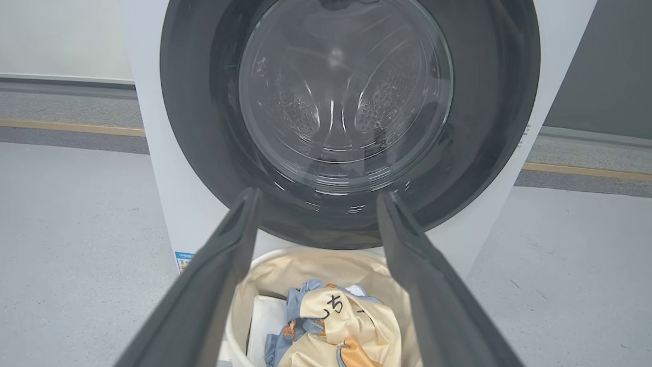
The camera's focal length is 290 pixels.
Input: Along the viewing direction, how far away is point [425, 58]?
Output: About 372 millimetres
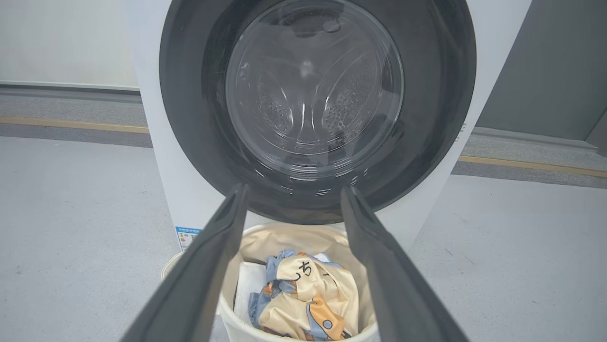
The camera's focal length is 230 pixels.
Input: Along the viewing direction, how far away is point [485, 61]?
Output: About 351 millimetres
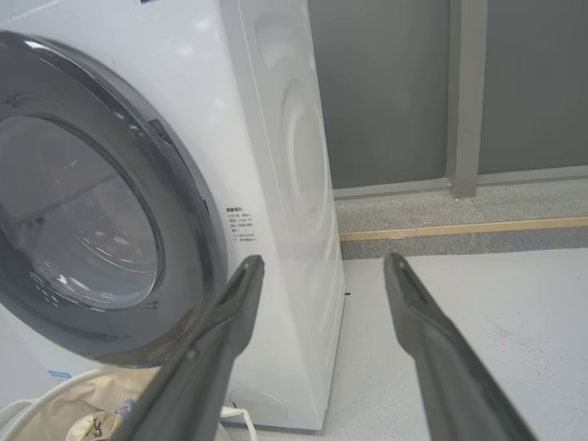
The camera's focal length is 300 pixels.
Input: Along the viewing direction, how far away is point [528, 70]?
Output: About 924 millimetres
